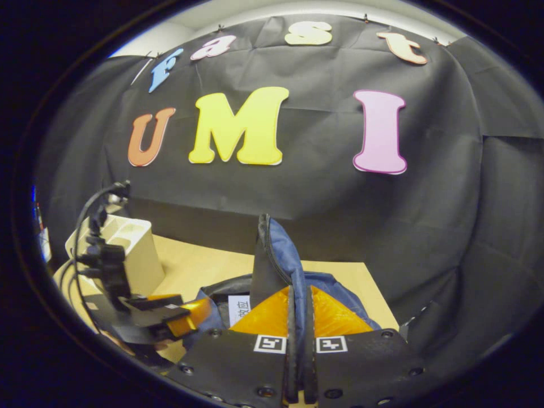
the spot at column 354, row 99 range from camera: 45 cm
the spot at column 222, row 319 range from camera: 30 cm
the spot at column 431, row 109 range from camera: 35 cm
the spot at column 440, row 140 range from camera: 37 cm
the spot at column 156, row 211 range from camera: 73 cm
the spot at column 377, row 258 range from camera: 55 cm
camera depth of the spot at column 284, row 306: 10 cm
